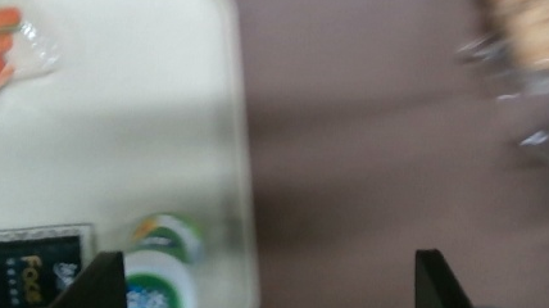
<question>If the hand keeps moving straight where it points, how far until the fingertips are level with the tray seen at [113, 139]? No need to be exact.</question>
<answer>19 cm.</answer>
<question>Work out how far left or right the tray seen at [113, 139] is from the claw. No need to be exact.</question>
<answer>12 cm left.</answer>
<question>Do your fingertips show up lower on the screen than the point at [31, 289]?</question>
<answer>No.</answer>
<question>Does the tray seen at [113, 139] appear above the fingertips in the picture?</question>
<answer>Yes.</answer>
